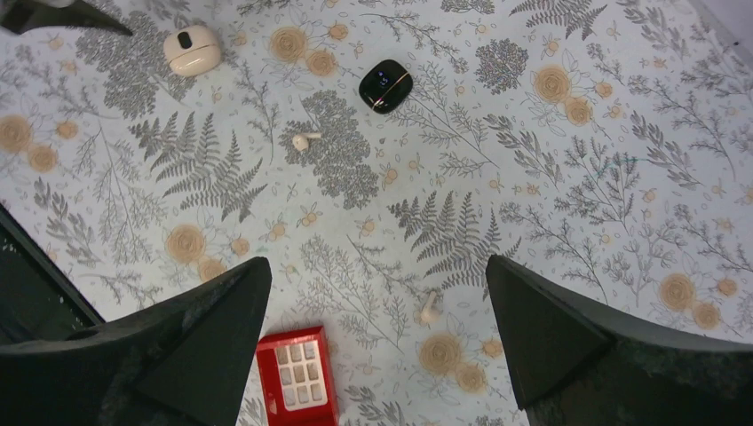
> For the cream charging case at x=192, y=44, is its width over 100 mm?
nope
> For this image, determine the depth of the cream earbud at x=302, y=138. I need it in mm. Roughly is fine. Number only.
393
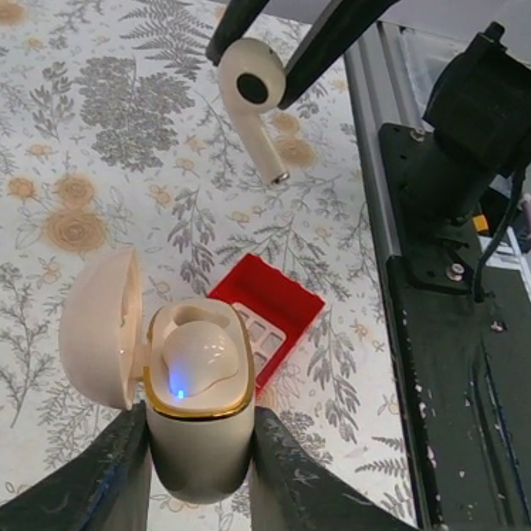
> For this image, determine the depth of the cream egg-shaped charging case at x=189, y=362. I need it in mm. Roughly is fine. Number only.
120
